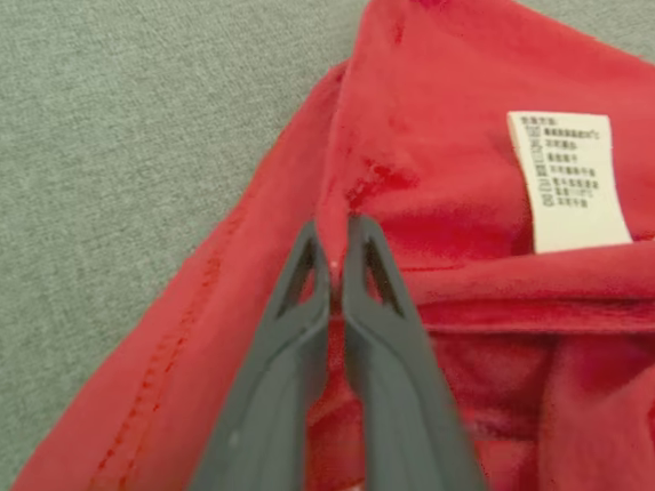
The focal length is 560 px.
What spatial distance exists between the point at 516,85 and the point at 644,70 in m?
0.05

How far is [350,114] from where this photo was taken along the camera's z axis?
125 mm

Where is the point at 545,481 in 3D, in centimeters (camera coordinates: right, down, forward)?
(3.8, 4.1, 10.3)

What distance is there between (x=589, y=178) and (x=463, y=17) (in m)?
0.06

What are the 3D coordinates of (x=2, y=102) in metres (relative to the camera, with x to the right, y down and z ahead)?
(-0.083, -0.036, 0.136)

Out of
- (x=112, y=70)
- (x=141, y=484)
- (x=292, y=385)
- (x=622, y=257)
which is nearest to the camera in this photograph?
(x=292, y=385)

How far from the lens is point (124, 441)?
3.75 inches

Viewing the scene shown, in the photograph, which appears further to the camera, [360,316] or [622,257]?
[622,257]

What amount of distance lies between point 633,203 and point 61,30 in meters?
0.16

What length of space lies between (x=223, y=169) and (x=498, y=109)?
74 mm

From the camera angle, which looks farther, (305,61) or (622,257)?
(305,61)

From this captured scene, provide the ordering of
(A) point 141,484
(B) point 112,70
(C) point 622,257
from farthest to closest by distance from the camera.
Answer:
(B) point 112,70, (C) point 622,257, (A) point 141,484

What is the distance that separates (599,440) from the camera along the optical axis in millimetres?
105

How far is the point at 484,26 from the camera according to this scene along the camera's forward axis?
160mm

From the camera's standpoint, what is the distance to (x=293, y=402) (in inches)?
2.76

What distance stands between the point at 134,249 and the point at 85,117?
0.133 feet

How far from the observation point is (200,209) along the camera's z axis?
131 mm

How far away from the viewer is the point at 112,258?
0.402 feet

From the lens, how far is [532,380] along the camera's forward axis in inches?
4.59

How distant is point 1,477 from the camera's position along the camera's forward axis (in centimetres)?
10.2

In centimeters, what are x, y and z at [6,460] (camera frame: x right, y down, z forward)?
(-5.8, 3.9, 10.3)

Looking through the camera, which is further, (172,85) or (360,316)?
(172,85)

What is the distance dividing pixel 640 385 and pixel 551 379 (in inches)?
0.63
